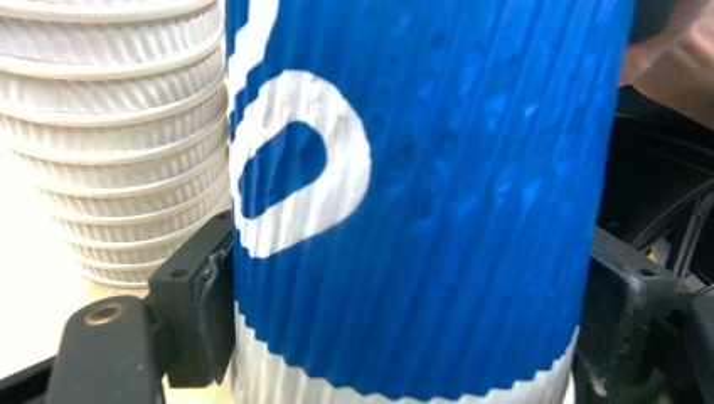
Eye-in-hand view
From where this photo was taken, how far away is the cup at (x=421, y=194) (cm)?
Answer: 4.7
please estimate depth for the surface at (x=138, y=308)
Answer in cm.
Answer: 6.3
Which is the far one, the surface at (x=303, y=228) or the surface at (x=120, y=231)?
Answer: surface at (x=120, y=231)
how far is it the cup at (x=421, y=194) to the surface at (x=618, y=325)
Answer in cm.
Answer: 4.5
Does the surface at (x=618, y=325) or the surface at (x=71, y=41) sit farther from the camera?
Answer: surface at (x=71, y=41)
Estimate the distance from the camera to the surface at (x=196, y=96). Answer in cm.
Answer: 12.2
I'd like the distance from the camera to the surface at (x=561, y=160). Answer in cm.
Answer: 4.9
